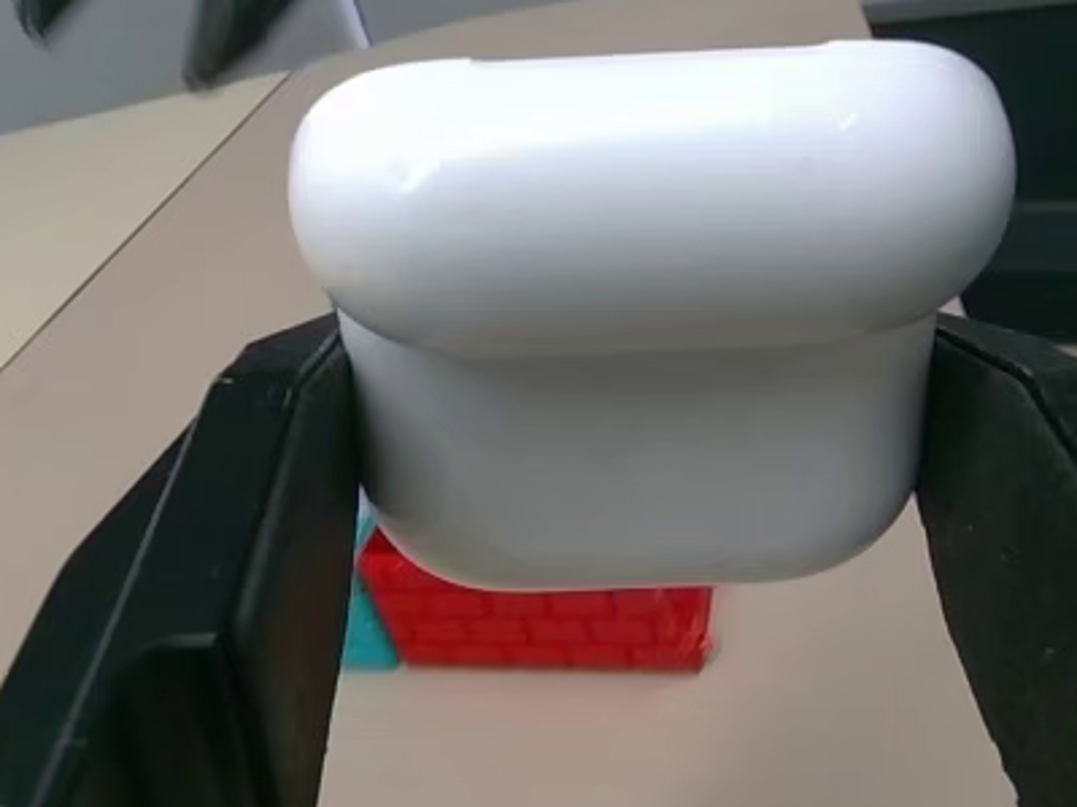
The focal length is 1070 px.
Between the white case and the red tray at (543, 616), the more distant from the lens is the red tray.
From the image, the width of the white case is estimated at 4.5 centimeters.
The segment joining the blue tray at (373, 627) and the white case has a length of 18.5 centimeters.
